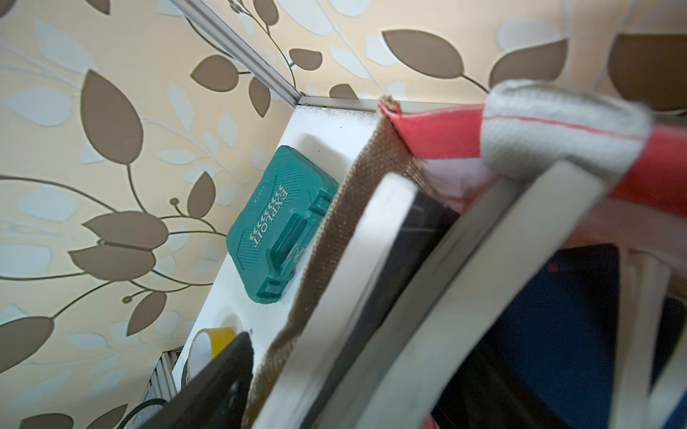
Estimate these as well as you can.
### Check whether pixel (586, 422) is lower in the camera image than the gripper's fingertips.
Yes.

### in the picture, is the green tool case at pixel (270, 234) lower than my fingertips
No.

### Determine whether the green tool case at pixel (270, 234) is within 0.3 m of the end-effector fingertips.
No.

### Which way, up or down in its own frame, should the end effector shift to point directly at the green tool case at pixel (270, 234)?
Down.

